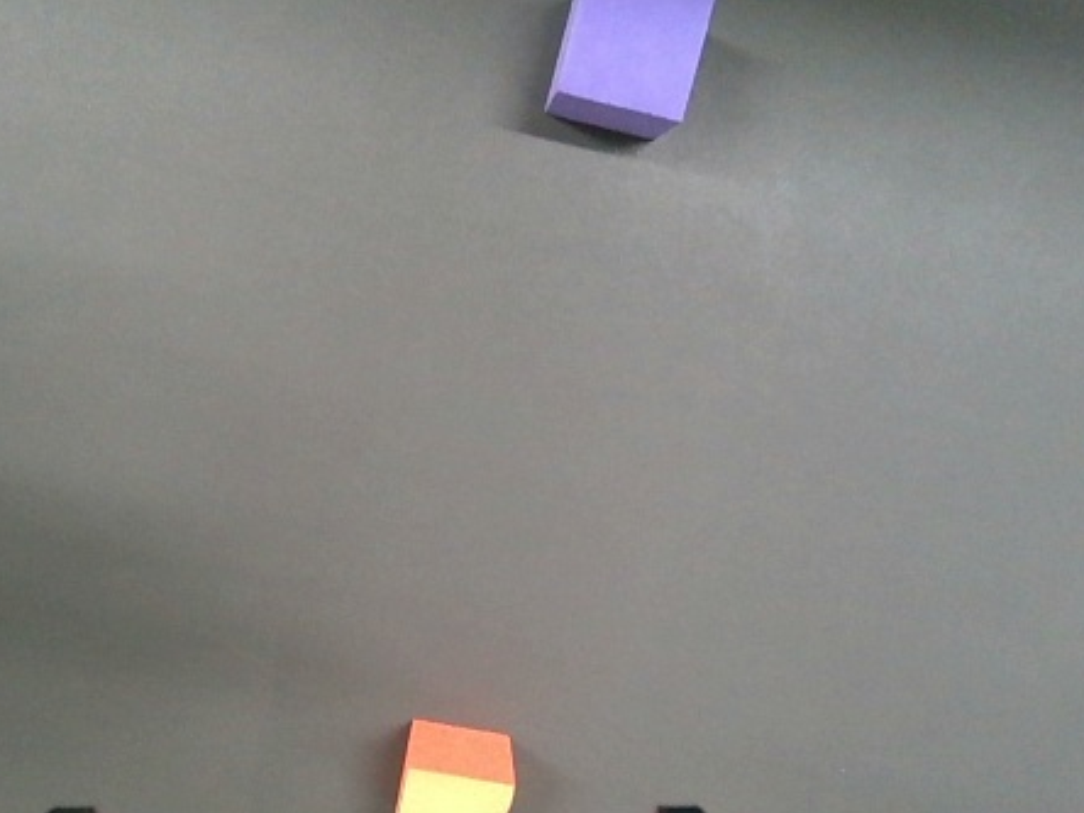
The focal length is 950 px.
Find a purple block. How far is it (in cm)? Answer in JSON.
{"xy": [631, 47], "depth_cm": 44.2}
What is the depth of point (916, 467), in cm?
53.2
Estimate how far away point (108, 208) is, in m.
0.514
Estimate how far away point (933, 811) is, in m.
0.576
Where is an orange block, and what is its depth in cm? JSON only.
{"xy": [455, 802], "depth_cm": 51.7}
